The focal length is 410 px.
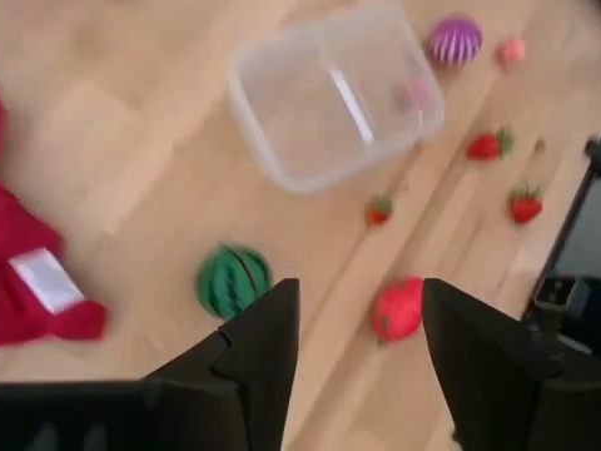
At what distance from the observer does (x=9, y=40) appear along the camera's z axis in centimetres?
33.2

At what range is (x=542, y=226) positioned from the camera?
0.490m

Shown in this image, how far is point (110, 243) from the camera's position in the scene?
0.344m

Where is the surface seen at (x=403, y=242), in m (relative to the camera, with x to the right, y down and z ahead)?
(0.111, 0.018, 0.427)

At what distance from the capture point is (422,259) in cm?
43.3

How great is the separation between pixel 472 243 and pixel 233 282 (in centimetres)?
28.5

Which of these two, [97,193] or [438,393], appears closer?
[97,193]

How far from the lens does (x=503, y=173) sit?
0.477m

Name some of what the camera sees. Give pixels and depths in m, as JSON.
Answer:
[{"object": "green ball", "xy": [232, 281], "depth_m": 0.320}]

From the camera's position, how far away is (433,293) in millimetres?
95

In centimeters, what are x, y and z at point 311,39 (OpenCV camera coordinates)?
(1.0, -15.7, 34.3)

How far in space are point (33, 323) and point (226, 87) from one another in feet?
0.803

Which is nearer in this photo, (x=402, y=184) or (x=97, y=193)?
(x=97, y=193)

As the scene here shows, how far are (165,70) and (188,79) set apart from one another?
20 mm

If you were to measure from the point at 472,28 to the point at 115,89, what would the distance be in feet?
1.200

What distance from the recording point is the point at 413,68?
36.0cm

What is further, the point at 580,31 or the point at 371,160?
the point at 580,31

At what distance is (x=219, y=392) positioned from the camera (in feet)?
0.168
